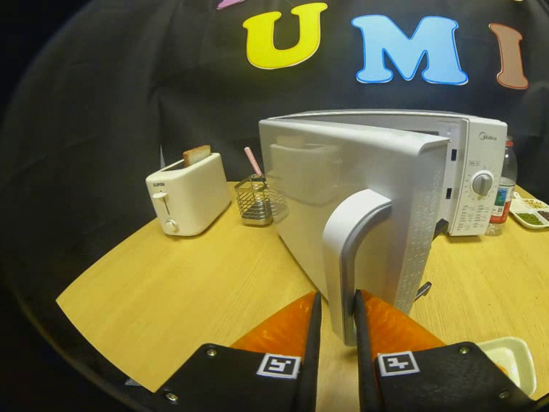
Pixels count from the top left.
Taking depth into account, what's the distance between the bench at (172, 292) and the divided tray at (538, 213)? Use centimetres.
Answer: 78.9
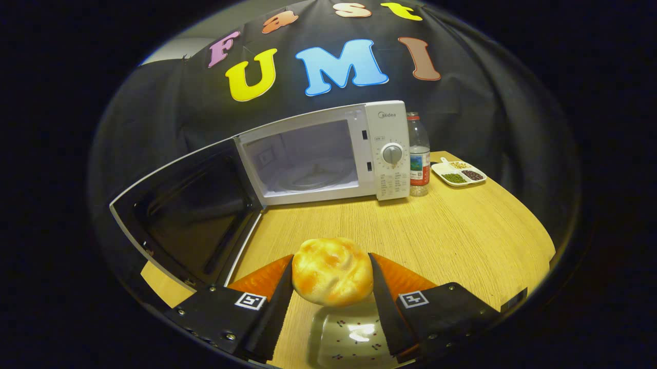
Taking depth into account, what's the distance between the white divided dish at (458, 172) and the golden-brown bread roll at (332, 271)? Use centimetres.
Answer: 48.1
